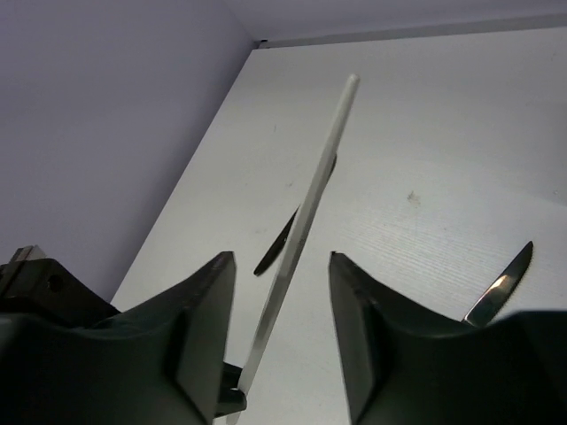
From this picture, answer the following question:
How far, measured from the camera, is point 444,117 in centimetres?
45.1

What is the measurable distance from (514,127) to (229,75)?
599mm

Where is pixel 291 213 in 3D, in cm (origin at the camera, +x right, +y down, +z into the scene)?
(1.7, 0.4, 52.4)

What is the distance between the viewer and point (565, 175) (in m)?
0.348

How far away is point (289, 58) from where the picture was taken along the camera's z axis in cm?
69.5

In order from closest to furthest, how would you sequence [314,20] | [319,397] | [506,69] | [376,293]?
[376,293] → [319,397] → [506,69] → [314,20]

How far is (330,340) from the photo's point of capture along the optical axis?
0.412 metres

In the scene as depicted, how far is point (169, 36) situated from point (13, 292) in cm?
66.9

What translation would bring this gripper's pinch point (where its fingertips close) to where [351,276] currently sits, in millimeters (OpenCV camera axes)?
(22, 0, -40)

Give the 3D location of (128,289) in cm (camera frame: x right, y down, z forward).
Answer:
(-29.5, 15.3, 67.3)

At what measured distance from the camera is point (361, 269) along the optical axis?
0.118 m

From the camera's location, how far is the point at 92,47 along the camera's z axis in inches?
23.39

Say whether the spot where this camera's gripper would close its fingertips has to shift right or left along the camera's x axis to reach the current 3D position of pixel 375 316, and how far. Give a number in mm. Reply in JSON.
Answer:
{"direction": "right", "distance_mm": 21}

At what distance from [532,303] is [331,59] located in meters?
0.489

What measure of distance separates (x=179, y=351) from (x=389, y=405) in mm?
44

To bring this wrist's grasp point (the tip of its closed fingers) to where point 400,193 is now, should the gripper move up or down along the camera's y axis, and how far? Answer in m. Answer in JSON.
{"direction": "up", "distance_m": 0.043}

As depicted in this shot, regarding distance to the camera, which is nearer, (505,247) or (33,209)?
(505,247)

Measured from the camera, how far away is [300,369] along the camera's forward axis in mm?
416

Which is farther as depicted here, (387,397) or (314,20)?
(314,20)

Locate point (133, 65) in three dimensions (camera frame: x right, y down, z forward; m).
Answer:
(-0.275, -0.273, 0.648)

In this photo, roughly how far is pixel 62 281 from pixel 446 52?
1.769ft

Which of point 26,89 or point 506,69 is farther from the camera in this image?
point 26,89

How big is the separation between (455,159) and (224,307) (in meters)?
0.386

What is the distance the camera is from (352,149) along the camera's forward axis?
0.512 metres

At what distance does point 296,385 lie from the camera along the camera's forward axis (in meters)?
0.411

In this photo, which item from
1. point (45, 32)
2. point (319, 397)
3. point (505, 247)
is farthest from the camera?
point (45, 32)

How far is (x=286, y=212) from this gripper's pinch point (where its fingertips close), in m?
0.382
